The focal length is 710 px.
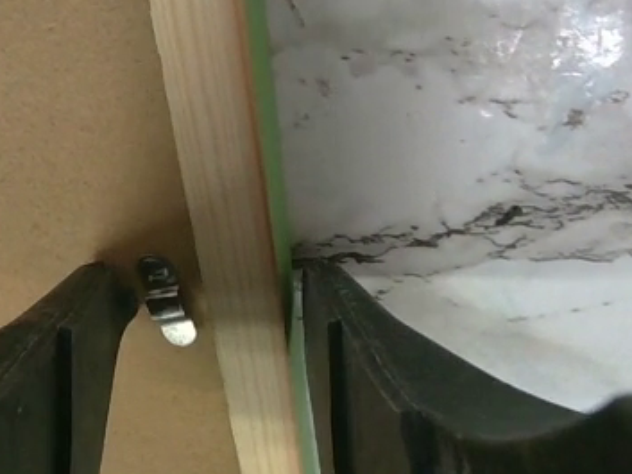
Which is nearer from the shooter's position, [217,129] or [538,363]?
[217,129]

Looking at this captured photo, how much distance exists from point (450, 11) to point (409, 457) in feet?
0.270

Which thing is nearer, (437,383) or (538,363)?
(437,383)

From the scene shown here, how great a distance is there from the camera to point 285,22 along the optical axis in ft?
0.406

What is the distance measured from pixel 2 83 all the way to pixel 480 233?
100 millimetres

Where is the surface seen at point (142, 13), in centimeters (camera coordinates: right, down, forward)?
(-3.1, -4.0, 12.0)

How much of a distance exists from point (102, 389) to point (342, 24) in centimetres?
7.9

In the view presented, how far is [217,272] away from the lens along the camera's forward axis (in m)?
0.137

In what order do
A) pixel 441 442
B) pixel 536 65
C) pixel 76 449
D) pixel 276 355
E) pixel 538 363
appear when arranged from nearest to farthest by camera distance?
1. pixel 441 442
2. pixel 76 449
3. pixel 536 65
4. pixel 276 355
5. pixel 538 363

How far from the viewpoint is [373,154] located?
139 millimetres

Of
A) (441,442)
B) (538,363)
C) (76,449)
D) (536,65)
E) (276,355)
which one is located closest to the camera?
(441,442)

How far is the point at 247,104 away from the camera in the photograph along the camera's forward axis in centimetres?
11.8

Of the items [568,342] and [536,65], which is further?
[568,342]

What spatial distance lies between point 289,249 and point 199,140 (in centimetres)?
3.6

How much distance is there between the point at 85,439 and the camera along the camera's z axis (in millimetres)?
112

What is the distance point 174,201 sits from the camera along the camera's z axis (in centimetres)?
14.1

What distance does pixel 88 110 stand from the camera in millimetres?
131

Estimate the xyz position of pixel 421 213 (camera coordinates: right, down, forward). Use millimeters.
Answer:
(21, -5, 147)

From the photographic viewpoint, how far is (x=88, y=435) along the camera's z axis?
11.6cm

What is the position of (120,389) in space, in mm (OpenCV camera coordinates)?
(-49, 38, 175)

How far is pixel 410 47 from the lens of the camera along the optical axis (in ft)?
0.413

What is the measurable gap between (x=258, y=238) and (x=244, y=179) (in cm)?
1.3

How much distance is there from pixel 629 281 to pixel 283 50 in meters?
0.087
